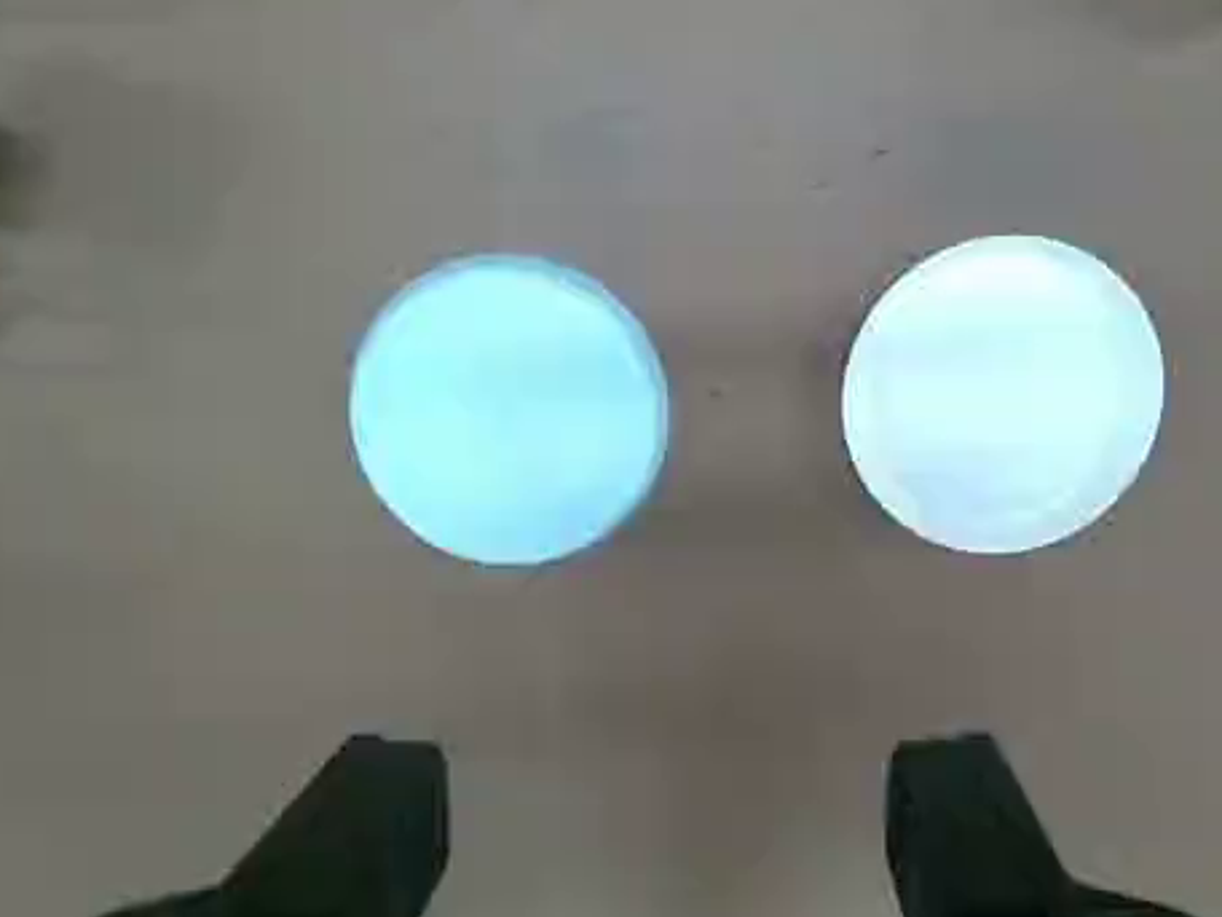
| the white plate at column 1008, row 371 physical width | 0.180 metres |
